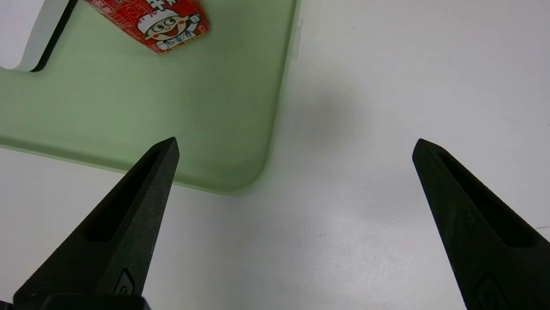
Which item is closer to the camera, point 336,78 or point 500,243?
point 500,243

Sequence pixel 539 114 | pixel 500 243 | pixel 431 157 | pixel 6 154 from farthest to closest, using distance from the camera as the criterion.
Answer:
pixel 6 154
pixel 539 114
pixel 431 157
pixel 500 243

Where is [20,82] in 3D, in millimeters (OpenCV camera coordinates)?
(-217, -62, 257)

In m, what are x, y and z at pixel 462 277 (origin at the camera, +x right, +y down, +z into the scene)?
(0.053, 0.035, 0.086)

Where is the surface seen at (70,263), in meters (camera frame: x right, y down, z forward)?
(-0.044, 0.023, 0.064)

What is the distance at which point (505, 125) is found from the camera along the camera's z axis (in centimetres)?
22.1

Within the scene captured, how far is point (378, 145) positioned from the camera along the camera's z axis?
230mm

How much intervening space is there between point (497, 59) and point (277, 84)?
157 mm

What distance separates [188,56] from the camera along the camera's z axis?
0.791ft

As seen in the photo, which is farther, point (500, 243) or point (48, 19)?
point (48, 19)

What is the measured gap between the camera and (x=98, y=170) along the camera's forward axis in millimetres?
253

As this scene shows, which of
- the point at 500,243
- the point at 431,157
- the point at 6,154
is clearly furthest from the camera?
the point at 6,154

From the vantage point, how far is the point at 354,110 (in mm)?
231

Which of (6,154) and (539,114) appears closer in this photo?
(539,114)

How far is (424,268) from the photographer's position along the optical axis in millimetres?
228

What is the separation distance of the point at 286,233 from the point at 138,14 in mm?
180

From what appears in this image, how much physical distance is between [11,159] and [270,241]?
23.7 cm

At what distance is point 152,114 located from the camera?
0.806ft

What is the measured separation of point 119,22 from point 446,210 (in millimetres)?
197

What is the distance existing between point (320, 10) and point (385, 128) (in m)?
0.099

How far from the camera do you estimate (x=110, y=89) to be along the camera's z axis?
0.249 m

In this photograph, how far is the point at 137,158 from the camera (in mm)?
248

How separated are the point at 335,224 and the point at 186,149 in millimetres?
130
